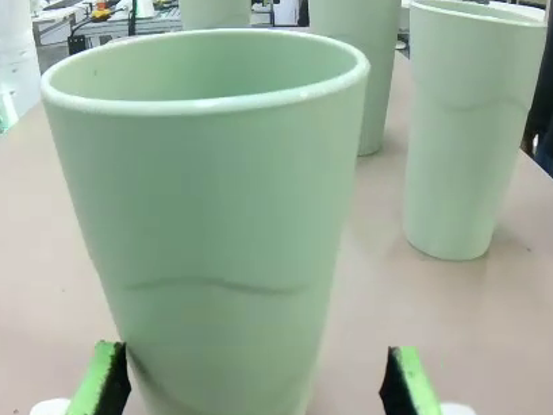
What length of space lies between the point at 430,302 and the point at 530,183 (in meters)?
0.222

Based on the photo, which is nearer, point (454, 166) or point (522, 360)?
point (522, 360)

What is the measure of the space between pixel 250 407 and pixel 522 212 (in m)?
0.320

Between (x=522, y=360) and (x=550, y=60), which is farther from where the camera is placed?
(x=550, y=60)

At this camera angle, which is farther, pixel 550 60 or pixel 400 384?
pixel 550 60

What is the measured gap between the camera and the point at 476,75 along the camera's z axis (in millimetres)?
246

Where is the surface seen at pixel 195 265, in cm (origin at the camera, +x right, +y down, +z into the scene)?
(-1.9, 1.4, 11.1)

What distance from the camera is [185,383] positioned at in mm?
139

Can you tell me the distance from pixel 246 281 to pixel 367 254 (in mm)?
220

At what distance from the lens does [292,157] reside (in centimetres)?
10.2

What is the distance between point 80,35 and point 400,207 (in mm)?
2358

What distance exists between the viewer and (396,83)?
701mm

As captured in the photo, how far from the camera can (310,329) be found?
145mm

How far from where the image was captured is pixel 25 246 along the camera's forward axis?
1.079 feet

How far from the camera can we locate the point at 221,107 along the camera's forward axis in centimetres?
9.1

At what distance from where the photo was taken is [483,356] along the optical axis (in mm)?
244

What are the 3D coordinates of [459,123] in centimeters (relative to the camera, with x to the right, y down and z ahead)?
(10.7, -4.8, 26.7)

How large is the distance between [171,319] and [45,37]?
9.037 ft

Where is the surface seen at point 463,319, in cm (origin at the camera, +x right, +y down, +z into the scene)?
(11.2, 6.5, 26.9)

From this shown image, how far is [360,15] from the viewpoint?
0.383 meters

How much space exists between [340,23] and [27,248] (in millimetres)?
311

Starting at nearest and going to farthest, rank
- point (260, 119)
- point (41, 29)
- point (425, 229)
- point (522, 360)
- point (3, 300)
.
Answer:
point (260, 119), point (522, 360), point (3, 300), point (425, 229), point (41, 29)

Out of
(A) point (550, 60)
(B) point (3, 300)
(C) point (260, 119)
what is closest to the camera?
(C) point (260, 119)
